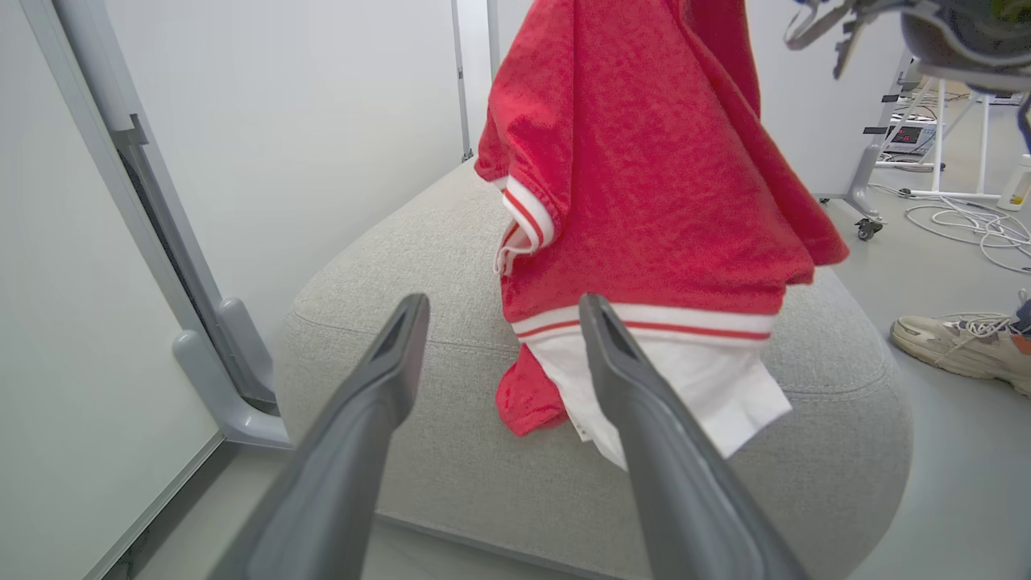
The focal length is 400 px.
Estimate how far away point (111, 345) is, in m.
0.421
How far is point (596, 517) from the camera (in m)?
0.311
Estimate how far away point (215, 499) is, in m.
0.555
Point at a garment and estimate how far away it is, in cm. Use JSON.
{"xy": [671, 222], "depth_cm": 18.7}
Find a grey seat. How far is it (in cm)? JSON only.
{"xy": [524, 496], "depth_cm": 32.5}
